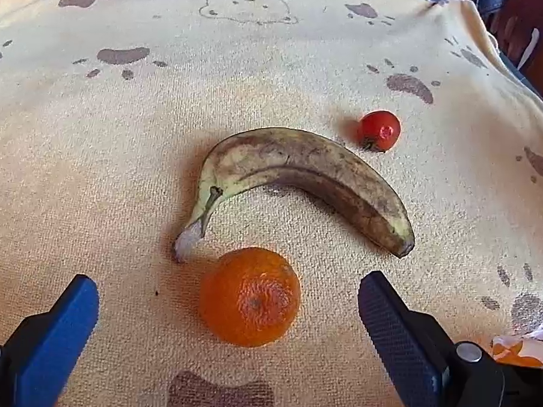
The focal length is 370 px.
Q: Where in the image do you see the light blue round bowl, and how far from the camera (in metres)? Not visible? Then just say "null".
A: null
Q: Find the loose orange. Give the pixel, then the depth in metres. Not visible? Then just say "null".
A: [249, 296], 0.128 m
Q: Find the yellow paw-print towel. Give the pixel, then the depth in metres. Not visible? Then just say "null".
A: [50, 139], 0.209 m
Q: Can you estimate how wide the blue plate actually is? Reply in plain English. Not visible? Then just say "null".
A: null
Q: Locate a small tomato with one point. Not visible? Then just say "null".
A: [379, 130]
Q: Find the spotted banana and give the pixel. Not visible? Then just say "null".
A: [304, 171]
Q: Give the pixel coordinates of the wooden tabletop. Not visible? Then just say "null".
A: null
